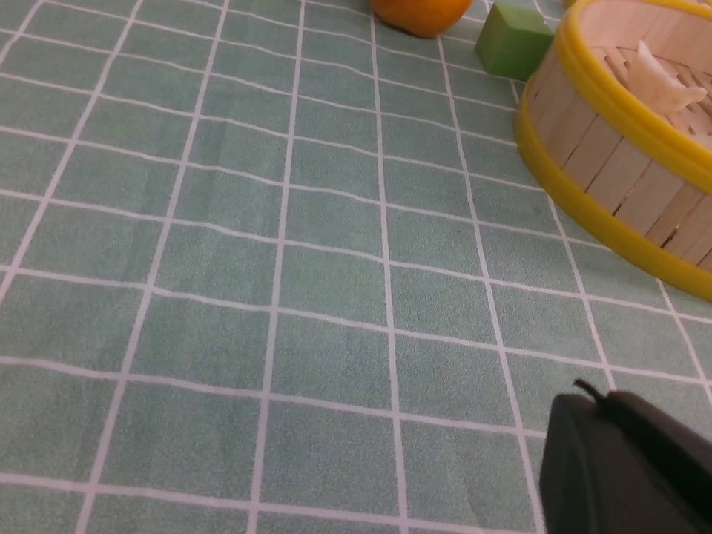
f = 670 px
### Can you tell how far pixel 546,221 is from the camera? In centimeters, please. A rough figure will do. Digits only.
35

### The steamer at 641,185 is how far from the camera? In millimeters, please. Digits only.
326

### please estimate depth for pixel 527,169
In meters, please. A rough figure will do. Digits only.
0.38

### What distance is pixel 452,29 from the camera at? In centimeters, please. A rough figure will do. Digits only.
48

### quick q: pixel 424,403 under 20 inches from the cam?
yes

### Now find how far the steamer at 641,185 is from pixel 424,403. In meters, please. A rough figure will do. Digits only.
0.16

